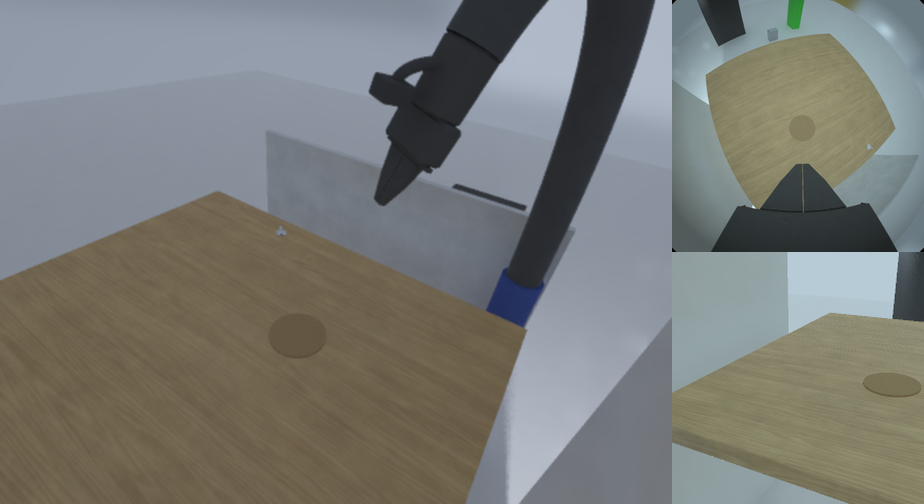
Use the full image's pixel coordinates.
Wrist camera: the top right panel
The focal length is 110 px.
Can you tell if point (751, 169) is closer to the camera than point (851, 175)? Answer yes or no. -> yes
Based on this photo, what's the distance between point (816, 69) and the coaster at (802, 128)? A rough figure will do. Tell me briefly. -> I get 31 cm.
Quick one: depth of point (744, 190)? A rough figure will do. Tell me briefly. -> Estimated at 35 cm.
